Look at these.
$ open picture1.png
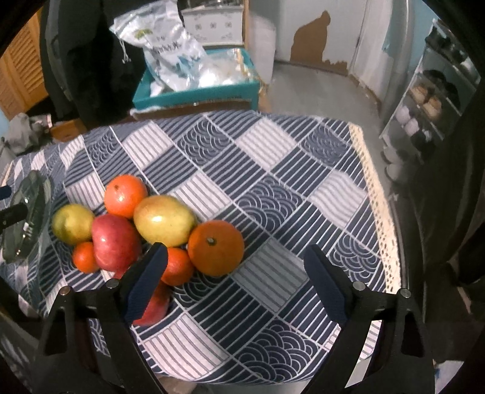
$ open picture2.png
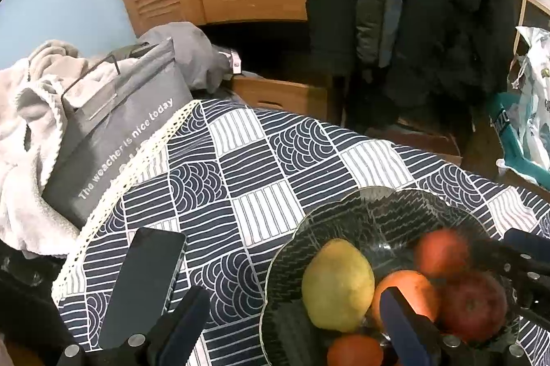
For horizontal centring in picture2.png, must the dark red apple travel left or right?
left
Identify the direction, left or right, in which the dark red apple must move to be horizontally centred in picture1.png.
right
